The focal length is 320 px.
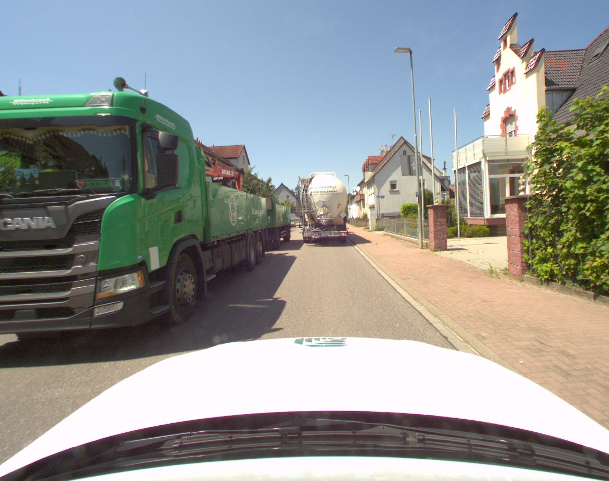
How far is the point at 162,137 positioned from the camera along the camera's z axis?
449cm

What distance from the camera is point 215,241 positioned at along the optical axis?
23.0 ft

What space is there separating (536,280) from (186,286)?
20.7 ft

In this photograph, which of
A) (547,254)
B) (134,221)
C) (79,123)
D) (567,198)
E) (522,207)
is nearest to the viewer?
(134,221)

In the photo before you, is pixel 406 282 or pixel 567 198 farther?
pixel 406 282

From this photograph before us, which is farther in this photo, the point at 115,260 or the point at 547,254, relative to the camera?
the point at 547,254

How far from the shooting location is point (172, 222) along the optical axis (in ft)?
15.4

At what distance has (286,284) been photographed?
743 centimetres

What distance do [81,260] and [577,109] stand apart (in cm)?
772

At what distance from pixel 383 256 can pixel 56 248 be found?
9541 mm

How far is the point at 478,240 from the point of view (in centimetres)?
1537

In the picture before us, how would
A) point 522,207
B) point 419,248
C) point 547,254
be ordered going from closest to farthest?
1. point 547,254
2. point 522,207
3. point 419,248

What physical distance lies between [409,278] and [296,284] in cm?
260

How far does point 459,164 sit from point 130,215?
69.6 feet

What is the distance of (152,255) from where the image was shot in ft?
13.9

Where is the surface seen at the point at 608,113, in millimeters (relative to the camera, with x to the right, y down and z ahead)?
(4754, -1955, 4734)

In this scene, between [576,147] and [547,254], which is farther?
[547,254]

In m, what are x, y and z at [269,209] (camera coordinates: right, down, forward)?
(-1.43, -1.26, 13.02)

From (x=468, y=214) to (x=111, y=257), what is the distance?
791 inches

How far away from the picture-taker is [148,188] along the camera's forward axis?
429 centimetres

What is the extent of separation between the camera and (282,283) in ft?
24.9

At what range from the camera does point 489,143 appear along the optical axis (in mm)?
17242

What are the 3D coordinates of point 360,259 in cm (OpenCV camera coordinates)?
(196, 64, 1135)
